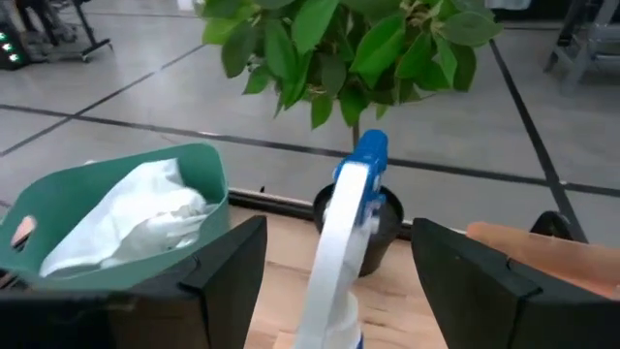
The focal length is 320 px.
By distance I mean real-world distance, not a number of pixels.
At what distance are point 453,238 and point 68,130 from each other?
129.94 inches

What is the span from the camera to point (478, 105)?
272.4 centimetres

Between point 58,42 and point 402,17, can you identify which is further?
point 58,42

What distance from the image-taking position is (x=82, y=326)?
0.036 m

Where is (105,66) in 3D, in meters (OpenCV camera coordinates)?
(-2.520, -1.354, 3.839)

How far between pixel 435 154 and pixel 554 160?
0.762 meters

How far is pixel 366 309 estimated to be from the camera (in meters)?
0.413

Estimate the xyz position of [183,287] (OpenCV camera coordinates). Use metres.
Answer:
(-0.025, 0.022, 0.061)

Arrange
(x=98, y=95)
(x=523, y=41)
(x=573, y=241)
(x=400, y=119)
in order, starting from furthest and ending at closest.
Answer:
(x=523, y=41) > (x=98, y=95) > (x=400, y=119) > (x=573, y=241)

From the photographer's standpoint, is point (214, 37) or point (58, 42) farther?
point (58, 42)

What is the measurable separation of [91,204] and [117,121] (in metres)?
2.623

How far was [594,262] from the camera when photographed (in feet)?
1.351

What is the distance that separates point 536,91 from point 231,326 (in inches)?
141.88

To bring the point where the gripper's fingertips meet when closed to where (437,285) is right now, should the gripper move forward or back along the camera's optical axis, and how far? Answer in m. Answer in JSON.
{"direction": "back", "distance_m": 0.022}

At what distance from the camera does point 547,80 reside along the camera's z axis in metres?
3.059

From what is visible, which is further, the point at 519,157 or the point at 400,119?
the point at 400,119

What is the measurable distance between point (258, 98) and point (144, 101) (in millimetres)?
1103

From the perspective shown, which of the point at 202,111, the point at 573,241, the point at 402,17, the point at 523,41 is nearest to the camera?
the point at 402,17

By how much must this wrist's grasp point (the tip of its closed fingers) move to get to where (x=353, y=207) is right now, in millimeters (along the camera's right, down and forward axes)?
(5, -7, 5)

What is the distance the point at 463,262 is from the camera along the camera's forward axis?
2.94 inches

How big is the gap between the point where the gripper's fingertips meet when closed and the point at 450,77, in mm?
124

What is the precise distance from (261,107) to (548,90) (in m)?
2.653

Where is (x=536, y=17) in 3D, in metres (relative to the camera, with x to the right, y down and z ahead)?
(3.298, -2.312, 4.551)

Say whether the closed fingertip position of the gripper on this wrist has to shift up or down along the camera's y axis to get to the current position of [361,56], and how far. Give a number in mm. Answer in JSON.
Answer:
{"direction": "up", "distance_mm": 87}

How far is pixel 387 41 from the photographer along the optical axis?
18.4cm

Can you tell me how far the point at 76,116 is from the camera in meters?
2.825

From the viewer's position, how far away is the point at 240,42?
0.775ft
